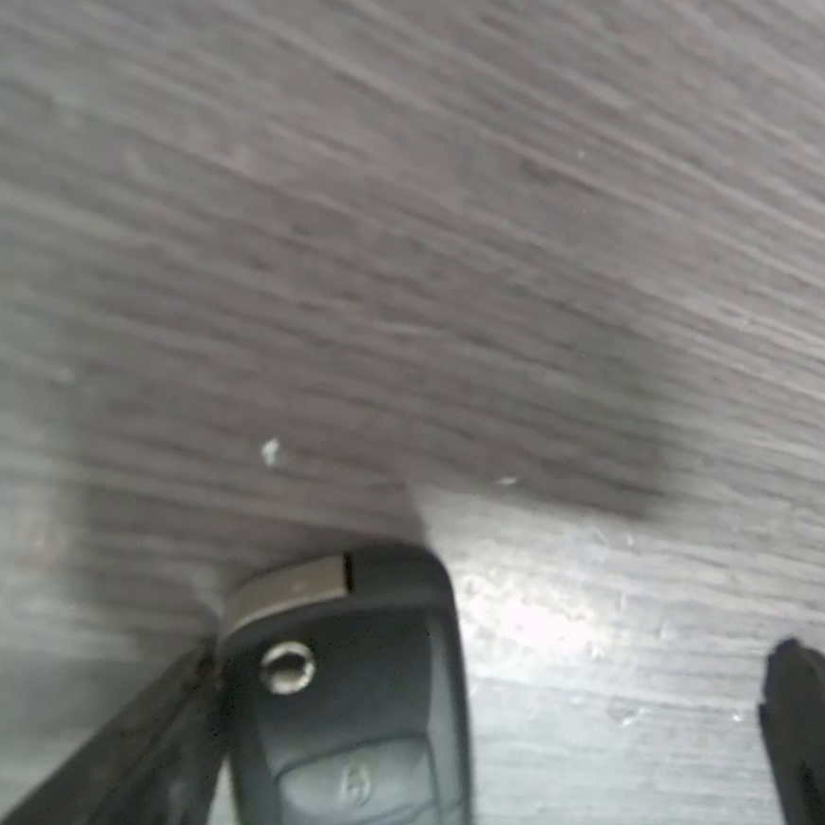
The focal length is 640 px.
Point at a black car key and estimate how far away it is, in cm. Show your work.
Location: (340, 652)
Opposite edges: (231, 750), (467, 727)
Apparent span = √((467 - 231)² + (750 - 727)²) = 237 px
True span ≈ 3.1 cm
Distance = focal length × true span / apparent span = 640 × 3.1 / 237 = 8.4 cm
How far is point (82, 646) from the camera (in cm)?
8.8
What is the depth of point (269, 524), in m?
0.091
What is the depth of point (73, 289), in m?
0.078
